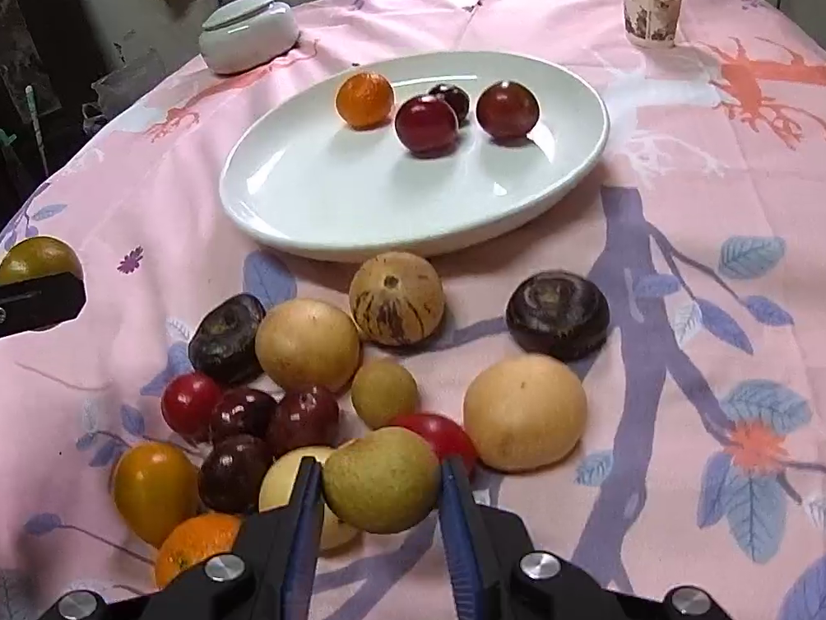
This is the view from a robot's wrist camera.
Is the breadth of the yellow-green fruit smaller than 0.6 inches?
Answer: Nope
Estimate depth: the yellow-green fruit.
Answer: 4.4 inches
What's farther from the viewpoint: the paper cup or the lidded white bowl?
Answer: The lidded white bowl
